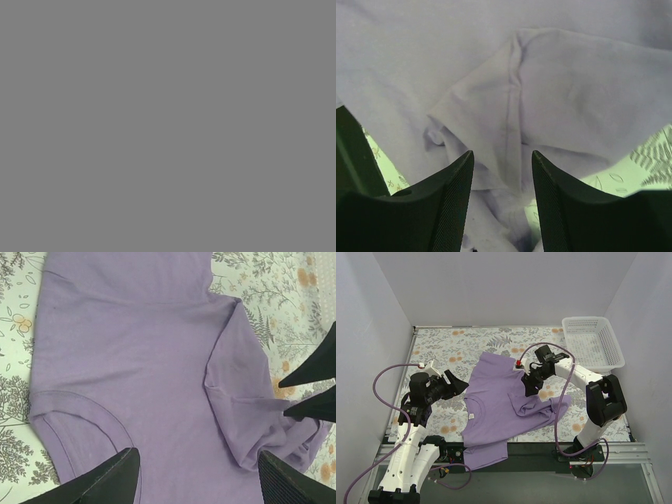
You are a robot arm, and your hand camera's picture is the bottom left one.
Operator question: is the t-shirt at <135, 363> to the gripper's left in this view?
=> yes
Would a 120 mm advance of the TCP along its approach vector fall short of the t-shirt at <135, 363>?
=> yes
